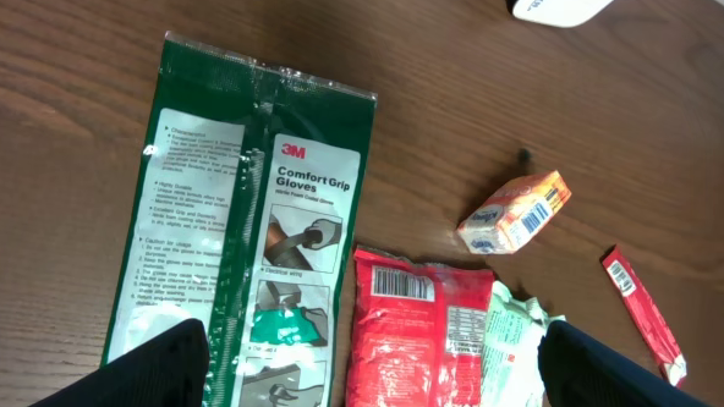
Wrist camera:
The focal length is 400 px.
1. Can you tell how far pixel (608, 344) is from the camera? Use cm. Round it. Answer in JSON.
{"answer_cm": 37}
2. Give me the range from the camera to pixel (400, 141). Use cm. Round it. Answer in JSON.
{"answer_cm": 31}
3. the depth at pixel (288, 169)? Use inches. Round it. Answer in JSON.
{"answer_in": 10}
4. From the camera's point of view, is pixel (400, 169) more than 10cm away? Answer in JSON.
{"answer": true}
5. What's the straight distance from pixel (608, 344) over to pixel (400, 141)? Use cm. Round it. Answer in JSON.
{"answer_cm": 28}
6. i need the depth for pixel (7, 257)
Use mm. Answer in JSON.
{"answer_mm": 218}
